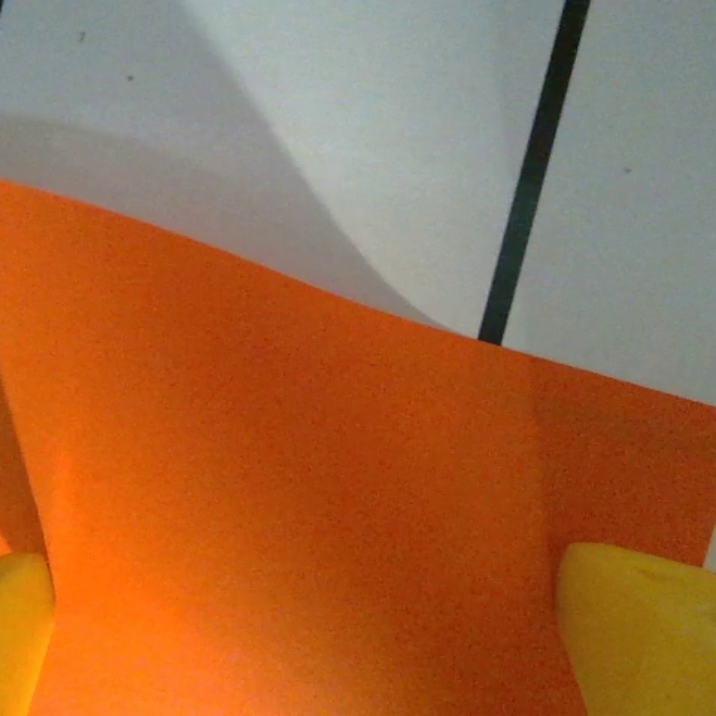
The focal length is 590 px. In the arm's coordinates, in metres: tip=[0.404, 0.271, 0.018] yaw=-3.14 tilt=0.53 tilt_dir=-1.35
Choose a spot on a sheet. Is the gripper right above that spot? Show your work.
Sheet: at (288, 478)
Going straight down, the gripper lands at: (303, 573)
Gap right in the picture ≈ -0.003 m
Gap up in the picture ≈ 0.016 m
Picture right, in the arm's axes = (cos(yaw), sin(yaw)) = (cos(-3.14), sin(-3.14)) = (-1.000, -0.002)
Picture up, in the arm's axes = (-sin(yaw), cos(yaw)) = (0.002, -1.000)
Move = gap right × picture right + gap up × picture up = -0.003 × (-1.000, -0.002) + 0.016 × (0.002, -1.000) = (0.003, -0.016) m
Goal = tip + move = (0.404, 0.271) + (0.003, -0.016) = (0.407, 0.255) m
Distance to move = √(0.003² + (-0.016)²) = 0.016 m
Lined up (within 0.02 m)? 0.016 < 0.02, so yes
